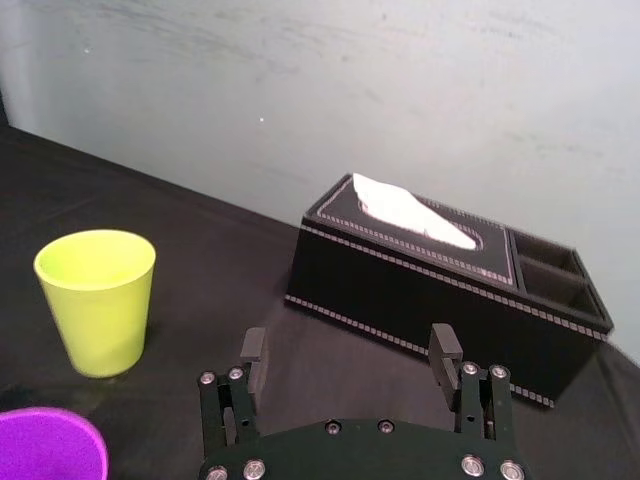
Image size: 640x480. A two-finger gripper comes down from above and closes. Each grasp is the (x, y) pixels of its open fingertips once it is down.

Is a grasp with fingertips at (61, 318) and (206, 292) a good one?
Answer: No

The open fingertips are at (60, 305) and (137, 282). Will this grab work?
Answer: No

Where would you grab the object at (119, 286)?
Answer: [[19, 305], [172, 286]]

